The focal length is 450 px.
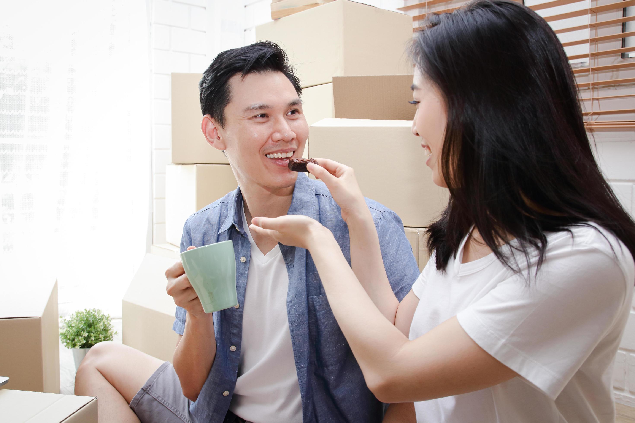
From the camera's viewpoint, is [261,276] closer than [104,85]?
Yes

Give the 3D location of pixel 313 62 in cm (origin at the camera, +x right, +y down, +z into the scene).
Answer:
(-1, -54, 164)

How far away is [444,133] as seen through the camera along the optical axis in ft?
2.26

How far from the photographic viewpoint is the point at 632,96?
4.98 ft

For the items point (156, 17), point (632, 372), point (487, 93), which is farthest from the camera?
point (156, 17)

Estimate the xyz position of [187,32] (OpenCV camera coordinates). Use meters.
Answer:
(-0.81, -1.11, 2.80)

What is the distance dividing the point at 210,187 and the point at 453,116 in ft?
5.48

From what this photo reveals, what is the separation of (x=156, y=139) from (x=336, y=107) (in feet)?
5.55

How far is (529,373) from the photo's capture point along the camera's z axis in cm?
57

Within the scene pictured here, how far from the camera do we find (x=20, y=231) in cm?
231

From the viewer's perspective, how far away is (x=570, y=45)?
161 cm

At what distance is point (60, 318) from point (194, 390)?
1846 millimetres

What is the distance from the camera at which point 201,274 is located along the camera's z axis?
748mm

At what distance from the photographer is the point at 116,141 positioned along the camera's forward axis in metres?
2.54

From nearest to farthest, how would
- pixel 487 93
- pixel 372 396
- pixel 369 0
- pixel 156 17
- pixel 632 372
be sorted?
1. pixel 487 93
2. pixel 372 396
3. pixel 632 372
4. pixel 369 0
5. pixel 156 17

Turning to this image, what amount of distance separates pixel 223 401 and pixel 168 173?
1676 millimetres

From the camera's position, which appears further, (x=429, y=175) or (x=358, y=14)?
(x=358, y=14)

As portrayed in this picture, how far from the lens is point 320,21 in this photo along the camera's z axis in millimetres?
1594

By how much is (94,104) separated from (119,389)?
1.80 m

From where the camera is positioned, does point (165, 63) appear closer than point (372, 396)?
No

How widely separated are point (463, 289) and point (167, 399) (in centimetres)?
76

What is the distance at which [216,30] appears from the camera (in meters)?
2.86

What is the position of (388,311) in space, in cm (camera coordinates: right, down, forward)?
(14, 20, 89)
